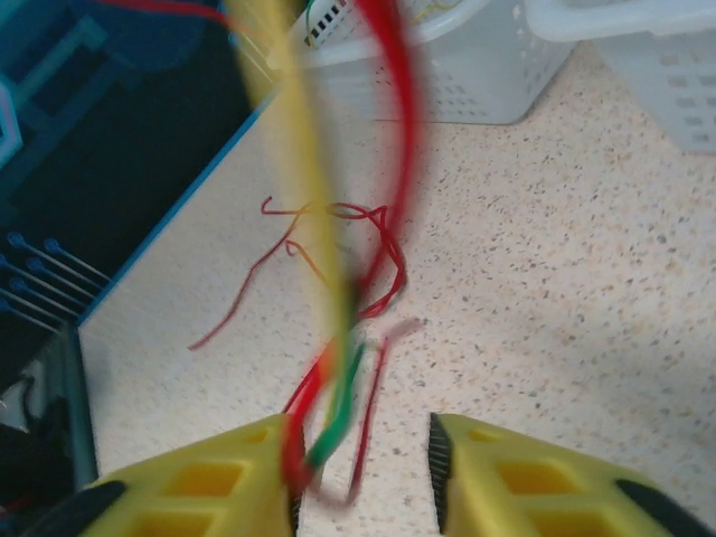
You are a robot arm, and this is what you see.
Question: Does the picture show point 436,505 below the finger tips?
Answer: Yes.

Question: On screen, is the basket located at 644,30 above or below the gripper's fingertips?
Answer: Above.

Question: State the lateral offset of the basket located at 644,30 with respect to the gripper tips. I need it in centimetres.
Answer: Right 8.8 cm.

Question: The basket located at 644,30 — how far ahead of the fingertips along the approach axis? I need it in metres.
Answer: 0.088 m.

